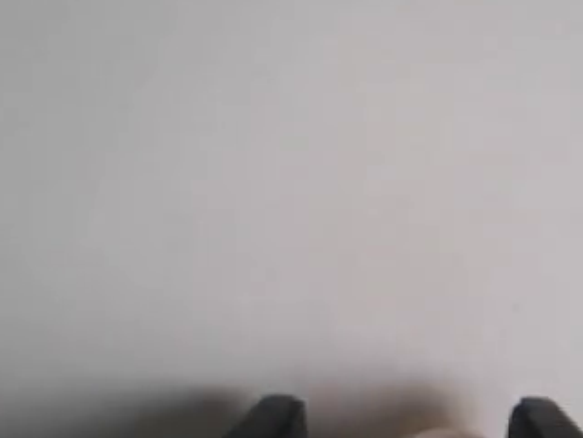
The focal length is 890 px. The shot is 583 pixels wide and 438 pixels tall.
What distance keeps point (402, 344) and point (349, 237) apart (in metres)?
0.017

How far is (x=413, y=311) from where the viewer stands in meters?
0.127

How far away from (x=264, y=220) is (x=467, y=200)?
1.16 inches

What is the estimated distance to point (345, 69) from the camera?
0.129 m

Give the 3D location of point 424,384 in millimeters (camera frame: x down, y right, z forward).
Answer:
(24, 19, 126)

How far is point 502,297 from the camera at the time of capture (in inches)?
5.01

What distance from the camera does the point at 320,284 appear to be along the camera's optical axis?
12.7 cm

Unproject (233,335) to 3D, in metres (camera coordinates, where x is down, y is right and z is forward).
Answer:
(0.016, -0.008, 0.126)

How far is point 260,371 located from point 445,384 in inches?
1.04

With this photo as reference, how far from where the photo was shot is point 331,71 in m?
0.129

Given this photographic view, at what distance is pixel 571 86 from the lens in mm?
130

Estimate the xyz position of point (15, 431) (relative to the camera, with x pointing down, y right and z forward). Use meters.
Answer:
(0.029, -0.037, 0.124)

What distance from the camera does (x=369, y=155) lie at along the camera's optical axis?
0.128 metres

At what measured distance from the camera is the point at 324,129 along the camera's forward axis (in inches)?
5.04

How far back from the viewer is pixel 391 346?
0.414 feet

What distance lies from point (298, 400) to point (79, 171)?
4.3cm
